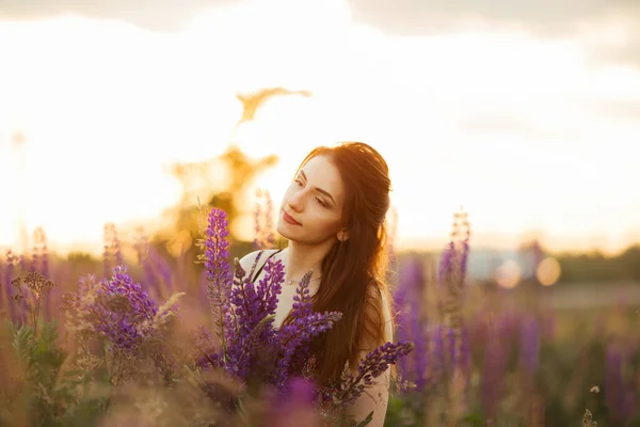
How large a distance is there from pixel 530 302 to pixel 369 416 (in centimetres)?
377

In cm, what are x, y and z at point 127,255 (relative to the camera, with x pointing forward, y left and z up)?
(321, 85, -19)

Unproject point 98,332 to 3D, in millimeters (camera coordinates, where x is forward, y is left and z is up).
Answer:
(1327, 405, -218)

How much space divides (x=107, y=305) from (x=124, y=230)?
1976 mm

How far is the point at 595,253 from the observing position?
30.8ft

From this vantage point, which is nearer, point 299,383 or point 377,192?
point 299,383

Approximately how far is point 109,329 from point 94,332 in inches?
1.7

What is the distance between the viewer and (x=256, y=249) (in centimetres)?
323

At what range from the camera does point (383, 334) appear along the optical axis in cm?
215

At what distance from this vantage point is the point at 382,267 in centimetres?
265

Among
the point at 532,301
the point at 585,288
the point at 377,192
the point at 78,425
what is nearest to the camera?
the point at 78,425

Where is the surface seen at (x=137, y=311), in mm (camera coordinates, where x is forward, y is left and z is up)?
(1354, 341, -182)

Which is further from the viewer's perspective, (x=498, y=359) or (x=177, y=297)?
(x=498, y=359)

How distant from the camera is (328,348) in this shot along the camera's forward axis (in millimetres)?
1910

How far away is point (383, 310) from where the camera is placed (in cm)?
223

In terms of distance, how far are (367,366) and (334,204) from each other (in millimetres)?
956

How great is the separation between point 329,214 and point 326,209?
0.05 feet

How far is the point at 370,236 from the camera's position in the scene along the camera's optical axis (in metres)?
2.37

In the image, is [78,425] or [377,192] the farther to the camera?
[377,192]

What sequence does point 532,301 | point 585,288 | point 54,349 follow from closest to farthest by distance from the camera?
1. point 54,349
2. point 532,301
3. point 585,288

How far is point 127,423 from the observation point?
1.07m

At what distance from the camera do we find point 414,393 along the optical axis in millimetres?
3822

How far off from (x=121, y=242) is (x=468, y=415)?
1.99 meters
